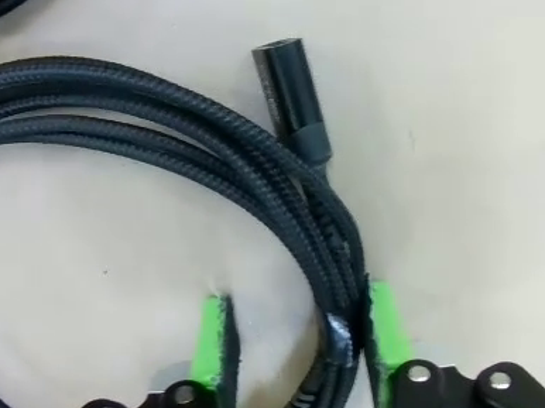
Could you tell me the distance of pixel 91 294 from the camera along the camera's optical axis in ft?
0.504

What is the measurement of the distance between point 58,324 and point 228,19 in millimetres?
111

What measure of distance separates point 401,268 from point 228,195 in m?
0.059

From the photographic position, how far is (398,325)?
131 mm

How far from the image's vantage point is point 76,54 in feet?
0.420

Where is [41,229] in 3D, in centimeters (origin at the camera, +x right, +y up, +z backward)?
(-7.0, -0.8, -14.6)

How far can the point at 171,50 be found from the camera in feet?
0.423

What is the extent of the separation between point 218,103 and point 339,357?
0.275 ft

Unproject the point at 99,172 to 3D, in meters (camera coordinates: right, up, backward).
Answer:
(-0.049, 0.009, -0.140)

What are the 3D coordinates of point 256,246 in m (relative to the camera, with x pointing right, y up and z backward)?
(-0.005, -0.012, -0.149)

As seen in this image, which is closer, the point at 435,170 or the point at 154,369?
the point at 435,170

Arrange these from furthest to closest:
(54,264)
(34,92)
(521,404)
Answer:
(54,264) → (34,92) → (521,404)

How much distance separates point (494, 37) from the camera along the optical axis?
5.12 inches

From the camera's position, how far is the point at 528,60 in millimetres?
132

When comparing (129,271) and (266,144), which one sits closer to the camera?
(266,144)

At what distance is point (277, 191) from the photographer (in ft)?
0.434

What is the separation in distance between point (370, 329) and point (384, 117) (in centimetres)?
5.8

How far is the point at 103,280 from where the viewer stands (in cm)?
15.2

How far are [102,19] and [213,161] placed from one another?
49 millimetres

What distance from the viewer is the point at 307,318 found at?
0.520ft

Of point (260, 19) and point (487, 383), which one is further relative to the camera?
point (260, 19)

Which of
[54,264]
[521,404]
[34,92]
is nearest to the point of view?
[521,404]

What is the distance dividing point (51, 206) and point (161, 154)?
1.64 inches
